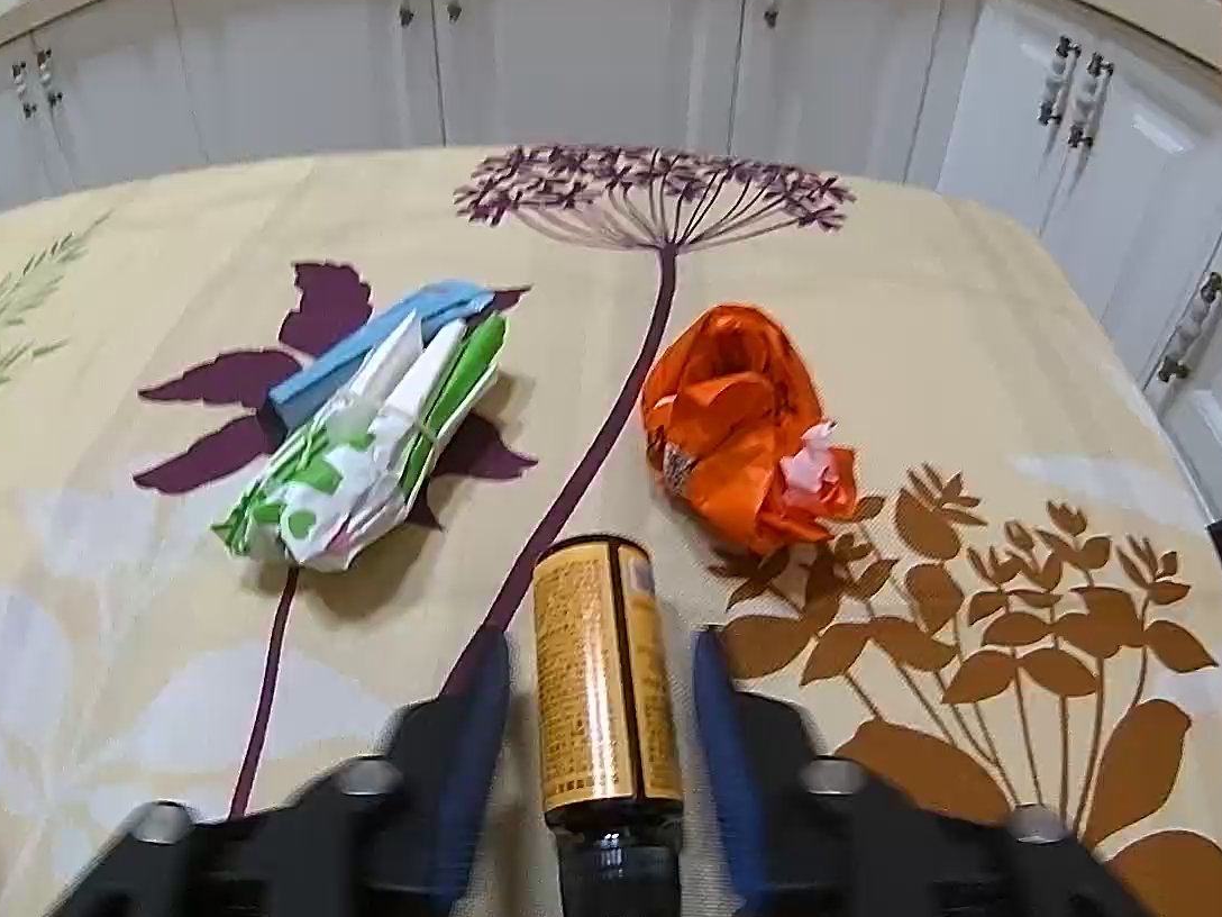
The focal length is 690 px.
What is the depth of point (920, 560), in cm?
15.3
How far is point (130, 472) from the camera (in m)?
0.172
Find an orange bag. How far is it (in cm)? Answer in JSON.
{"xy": [728, 407], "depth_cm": 14.3}
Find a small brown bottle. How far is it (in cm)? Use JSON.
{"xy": [610, 772], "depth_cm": 10.3}
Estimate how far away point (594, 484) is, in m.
0.170
